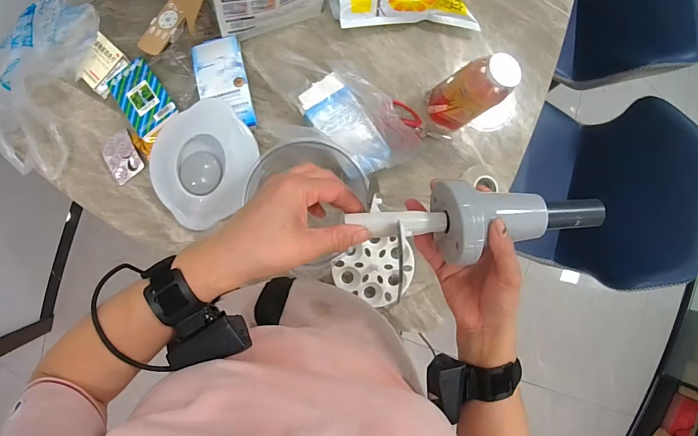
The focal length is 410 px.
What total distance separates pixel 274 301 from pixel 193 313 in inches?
5.37

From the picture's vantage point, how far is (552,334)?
1.511m

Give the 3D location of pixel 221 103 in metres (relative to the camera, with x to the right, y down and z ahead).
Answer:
(-0.175, -0.161, 0.524)

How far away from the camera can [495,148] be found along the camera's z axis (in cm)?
62.8

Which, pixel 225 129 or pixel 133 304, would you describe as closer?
pixel 133 304

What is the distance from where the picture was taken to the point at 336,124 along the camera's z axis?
21.73 inches

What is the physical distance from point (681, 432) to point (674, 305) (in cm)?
68.0

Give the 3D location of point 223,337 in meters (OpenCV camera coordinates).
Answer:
(-0.097, 0.091, 0.290)

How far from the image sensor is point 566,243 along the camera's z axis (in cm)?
95.1

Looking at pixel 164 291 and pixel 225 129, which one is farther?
pixel 225 129

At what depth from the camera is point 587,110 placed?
4.960ft

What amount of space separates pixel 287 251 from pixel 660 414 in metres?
2.251

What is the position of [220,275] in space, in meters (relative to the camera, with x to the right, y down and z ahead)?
(-0.093, 0.041, 0.280)

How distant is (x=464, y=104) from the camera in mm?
499

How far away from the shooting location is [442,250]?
1.214 ft

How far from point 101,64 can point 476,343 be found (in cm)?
63.8

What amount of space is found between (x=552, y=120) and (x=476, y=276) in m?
0.829

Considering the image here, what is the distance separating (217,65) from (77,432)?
484 millimetres

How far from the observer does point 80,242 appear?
116.9 centimetres

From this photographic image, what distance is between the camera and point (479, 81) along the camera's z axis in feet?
1.535
